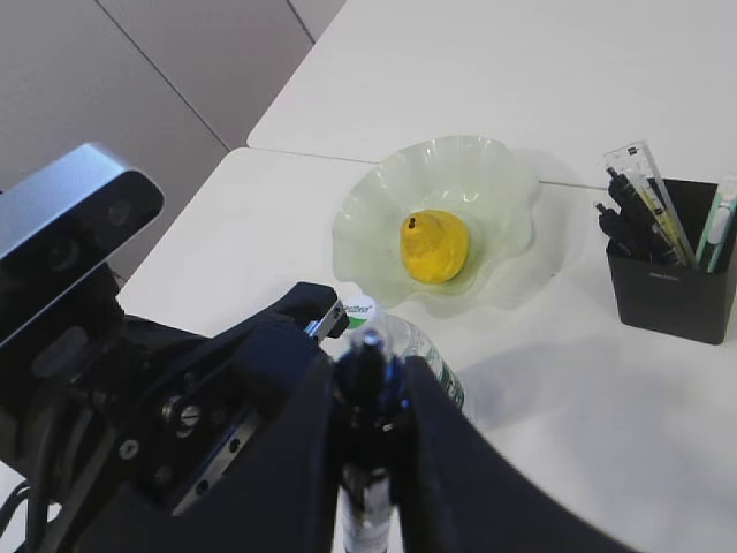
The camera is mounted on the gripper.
So how far away from us is the holder at (674, 287) in this picture?
~40.3 cm

What is the distance between the holder at (674, 287) and the spot at (688, 139), measured point to point?
~23.0 cm

Work out how far the spot at (692, 353) is from the camera's viewpoint.
~44.4 cm

is the spot at (302, 108) nearer to camera compared to the spot at (39, 262)
No

The spot at (434, 194) or the spot at (688, 139), which one's closer?
The spot at (688, 139)

The spot at (9, 349) is it farther from camera than the spot at (363, 73)?
No

Now find how far the spot at (9, 349) is from the spot at (302, 108).
~78.2 cm

